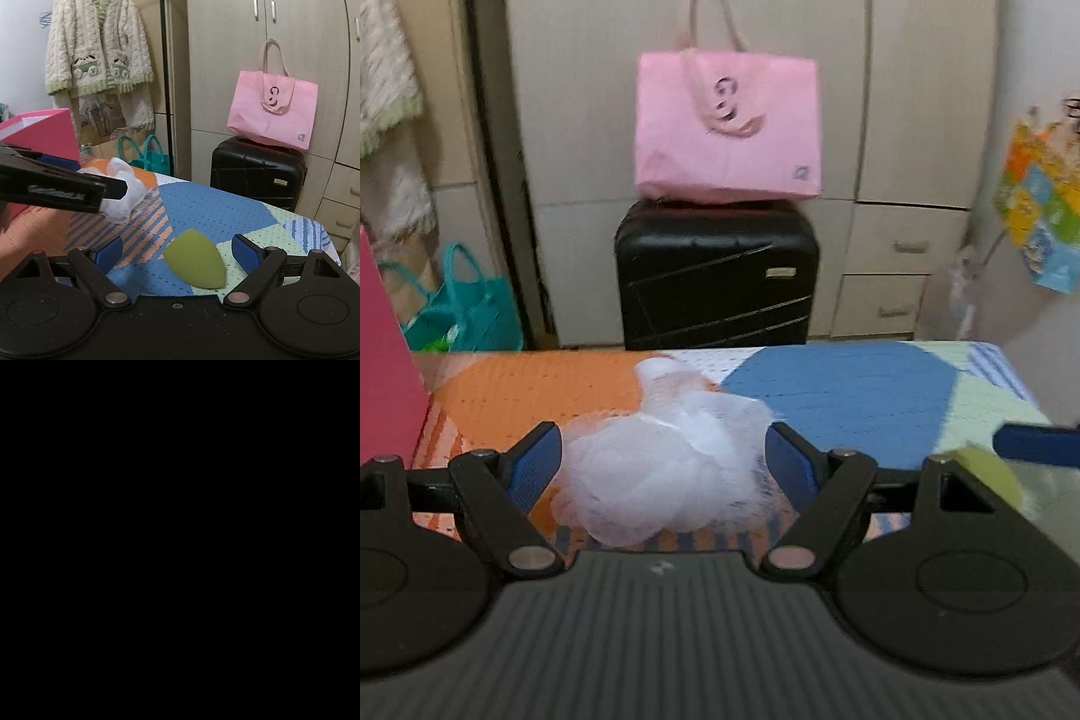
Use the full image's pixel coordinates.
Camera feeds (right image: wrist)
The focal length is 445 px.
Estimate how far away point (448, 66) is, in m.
0.785
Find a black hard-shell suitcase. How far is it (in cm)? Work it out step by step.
Position in the image: (717, 275)
Opposite edges: (616, 274), (817, 269)
Size in pixels = sqrt((817 - 616)**2 + (274 - 269)**2) = 201 px
Physical size ~ 34.2 cm
Distance = focal length * physical size / size in pixels = 445 * 34.2 / 201 = 75.7 cm
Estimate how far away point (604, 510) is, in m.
0.134
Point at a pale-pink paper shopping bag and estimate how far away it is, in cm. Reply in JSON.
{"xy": [725, 133], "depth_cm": 67.9}
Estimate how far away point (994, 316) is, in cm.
80.0
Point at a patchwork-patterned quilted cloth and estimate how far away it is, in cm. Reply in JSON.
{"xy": [832, 400], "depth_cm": 22.4}
